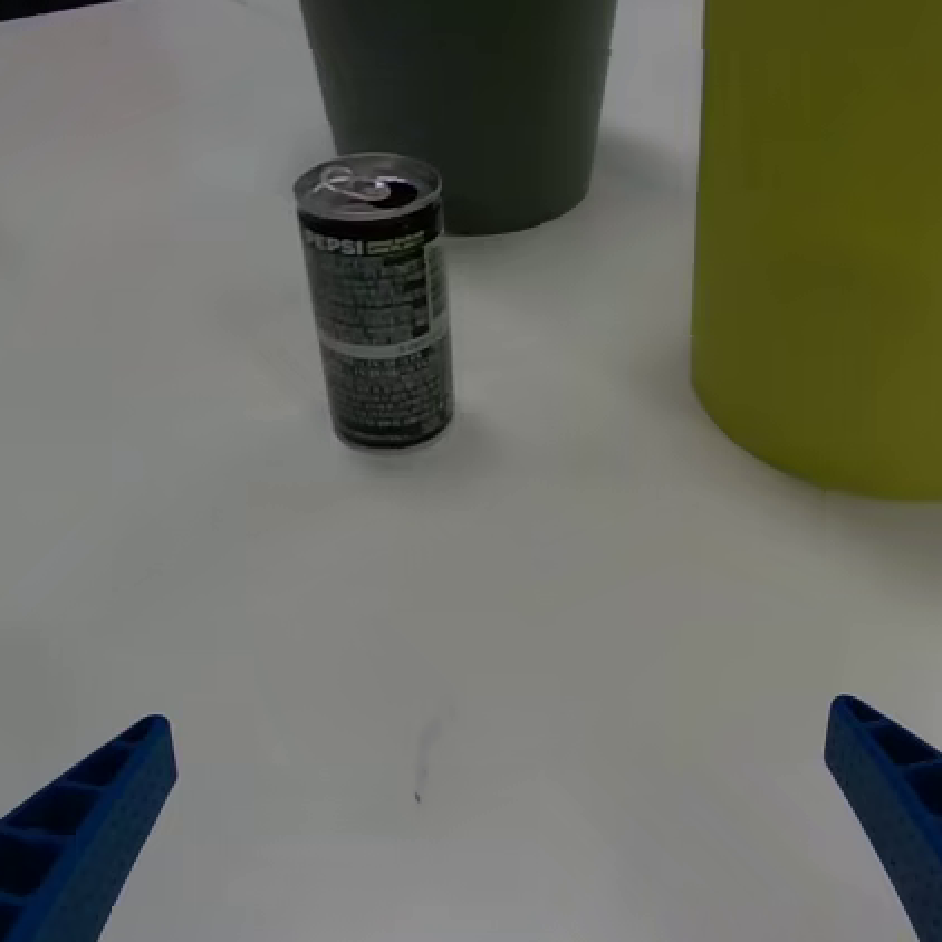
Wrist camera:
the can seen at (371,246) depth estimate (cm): 30
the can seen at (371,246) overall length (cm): 11
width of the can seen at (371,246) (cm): 5
